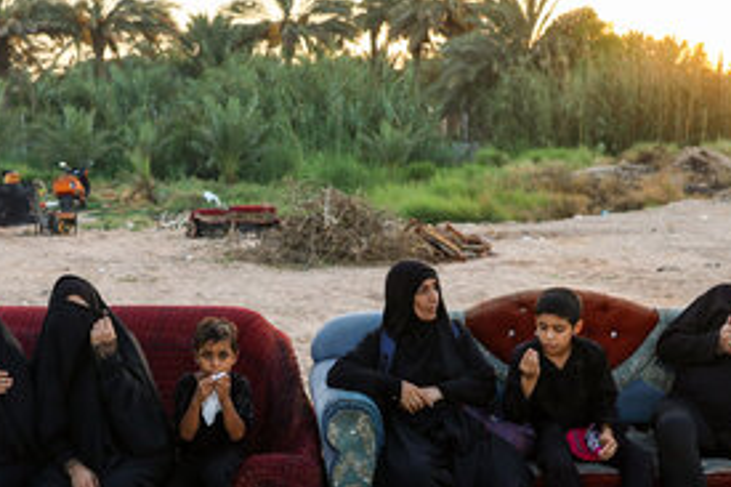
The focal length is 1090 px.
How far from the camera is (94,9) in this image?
1401 inches

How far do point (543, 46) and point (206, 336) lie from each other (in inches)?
1291

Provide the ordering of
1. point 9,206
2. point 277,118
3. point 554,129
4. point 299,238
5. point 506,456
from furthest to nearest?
point 554,129
point 277,118
point 9,206
point 299,238
point 506,456

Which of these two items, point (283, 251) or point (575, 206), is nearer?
point (283, 251)

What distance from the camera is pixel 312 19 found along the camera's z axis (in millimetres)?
38791

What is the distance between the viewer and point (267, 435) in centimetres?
444

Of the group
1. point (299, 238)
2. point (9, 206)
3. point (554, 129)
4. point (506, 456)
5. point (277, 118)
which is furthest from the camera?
point (554, 129)

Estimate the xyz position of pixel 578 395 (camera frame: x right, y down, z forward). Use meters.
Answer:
(0.82, 0.59, 4.34)

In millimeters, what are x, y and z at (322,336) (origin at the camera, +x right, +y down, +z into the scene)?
(-193, 417, 4887)

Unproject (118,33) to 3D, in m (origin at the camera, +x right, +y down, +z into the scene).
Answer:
(-8.29, -7.04, 36.35)

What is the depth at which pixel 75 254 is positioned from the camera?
49.6 feet

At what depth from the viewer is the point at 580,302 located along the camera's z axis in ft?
15.5

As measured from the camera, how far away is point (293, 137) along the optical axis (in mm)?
26424

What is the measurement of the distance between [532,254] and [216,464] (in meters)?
11.4

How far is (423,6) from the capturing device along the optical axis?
38506 mm

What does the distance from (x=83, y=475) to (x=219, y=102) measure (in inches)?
1041

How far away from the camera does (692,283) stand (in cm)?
1242

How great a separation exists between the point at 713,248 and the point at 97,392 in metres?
12.8

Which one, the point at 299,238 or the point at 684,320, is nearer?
the point at 684,320

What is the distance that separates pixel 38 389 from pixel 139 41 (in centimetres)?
3458

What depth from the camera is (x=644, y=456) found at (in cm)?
428

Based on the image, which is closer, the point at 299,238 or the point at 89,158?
the point at 299,238

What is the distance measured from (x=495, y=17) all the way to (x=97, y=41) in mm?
13038
